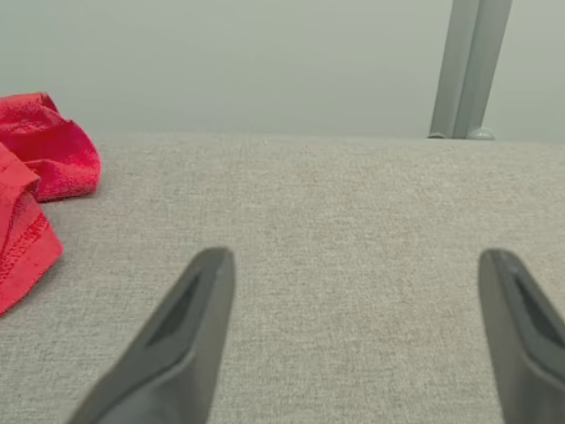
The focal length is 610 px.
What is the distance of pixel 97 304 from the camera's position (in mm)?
257

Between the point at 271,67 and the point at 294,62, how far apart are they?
2.7 centimetres

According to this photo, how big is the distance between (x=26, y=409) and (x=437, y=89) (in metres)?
0.612

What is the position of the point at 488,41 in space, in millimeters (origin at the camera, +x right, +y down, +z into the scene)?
(237, -195, 689)

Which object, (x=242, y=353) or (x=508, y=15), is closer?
(x=242, y=353)

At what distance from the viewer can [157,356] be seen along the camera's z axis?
86 millimetres

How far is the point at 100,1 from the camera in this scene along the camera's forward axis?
2.081 ft

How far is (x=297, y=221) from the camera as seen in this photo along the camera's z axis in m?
0.317

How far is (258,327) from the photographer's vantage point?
24.9 centimetres

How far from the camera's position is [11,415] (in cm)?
21.1

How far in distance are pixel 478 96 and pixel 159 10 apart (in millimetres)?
375

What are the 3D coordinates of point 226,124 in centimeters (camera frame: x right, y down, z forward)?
(-6.2, -10.1, 72.2)

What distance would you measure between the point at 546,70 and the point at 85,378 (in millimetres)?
664

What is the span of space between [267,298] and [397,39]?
19.41 inches

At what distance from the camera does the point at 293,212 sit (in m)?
0.324

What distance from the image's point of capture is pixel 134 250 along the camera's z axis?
0.291 m

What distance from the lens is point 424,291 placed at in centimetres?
27.2

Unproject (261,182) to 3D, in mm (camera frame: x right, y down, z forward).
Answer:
(-11, -16, 350)

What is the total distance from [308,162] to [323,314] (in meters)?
0.143

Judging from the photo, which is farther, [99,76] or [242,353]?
[99,76]
